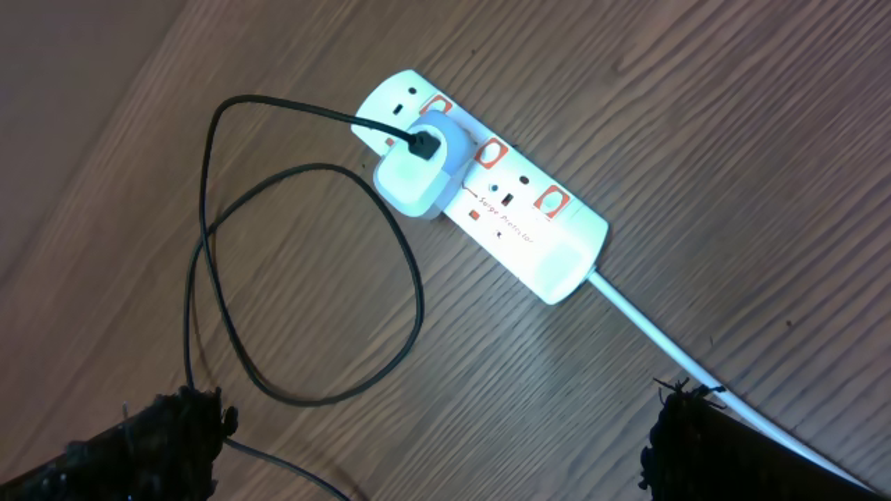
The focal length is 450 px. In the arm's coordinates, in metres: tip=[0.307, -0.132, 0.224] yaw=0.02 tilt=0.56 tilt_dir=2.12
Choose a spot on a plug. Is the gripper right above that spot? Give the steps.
Plug: at (422, 167)
Where the gripper would land: (544, 314)
Gap right in the picture ≈ -0.071 m
Gap up in the picture ≈ 0.095 m
Picture right, in the arm's axes = (cos(yaw), sin(yaw)) = (cos(0.02), sin(0.02)) = (1.000, 0.020)
Picture up, in the arm's axes = (-sin(yaw), cos(yaw)) = (-0.020, 1.000)
Move = gap right × picture right + gap up × picture up = -0.071 × (1.000, 0.020) + 0.095 × (-0.020, 1.000) = (-0.073, 0.094) m
Goal = tip + move = (0.307, -0.132) + (-0.073, 0.094) = (0.234, -0.038) m
Distance to move = √((-0.073)² + 0.094²) = 0.119 m
Lined up (within 0.02 m)? 0.119 ≥ 0.02, so no
